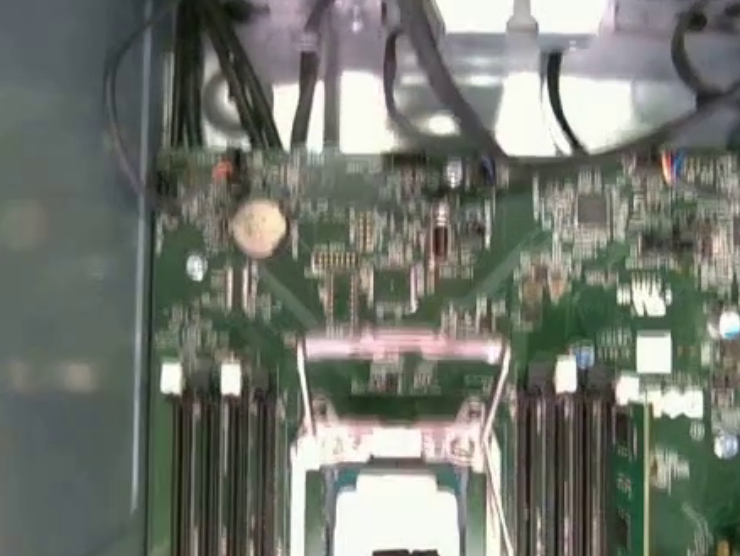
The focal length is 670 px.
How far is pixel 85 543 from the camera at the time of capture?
0.196 m

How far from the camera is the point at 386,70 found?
0.675 ft

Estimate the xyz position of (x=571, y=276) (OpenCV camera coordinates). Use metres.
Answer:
(0.074, -0.001, 0.247)

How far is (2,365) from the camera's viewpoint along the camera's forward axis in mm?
151

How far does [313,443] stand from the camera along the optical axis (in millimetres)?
240

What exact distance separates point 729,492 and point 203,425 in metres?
0.193

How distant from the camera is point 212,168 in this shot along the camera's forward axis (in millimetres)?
250

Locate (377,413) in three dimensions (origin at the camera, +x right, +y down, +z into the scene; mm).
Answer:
(3, 49, 243)

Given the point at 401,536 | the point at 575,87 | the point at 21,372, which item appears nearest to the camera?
the point at 21,372

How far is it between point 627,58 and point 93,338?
0.734 feet

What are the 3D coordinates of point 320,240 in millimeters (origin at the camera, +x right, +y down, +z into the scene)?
(-18, -14, 248)

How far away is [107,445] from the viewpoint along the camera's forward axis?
0.695 feet

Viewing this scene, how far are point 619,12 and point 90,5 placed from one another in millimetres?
196

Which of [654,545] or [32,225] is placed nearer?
[32,225]

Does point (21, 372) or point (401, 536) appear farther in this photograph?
point (401, 536)

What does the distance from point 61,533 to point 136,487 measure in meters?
0.054

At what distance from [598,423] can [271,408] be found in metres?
0.118

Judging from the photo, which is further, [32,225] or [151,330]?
[151,330]

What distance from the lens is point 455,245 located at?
0.248 meters

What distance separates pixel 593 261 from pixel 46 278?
18.2 centimetres

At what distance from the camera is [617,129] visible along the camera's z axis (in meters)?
0.265

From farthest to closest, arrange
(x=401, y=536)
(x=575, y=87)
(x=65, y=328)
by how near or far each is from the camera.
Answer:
(x=575, y=87)
(x=401, y=536)
(x=65, y=328)

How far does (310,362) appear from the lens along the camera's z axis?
247mm
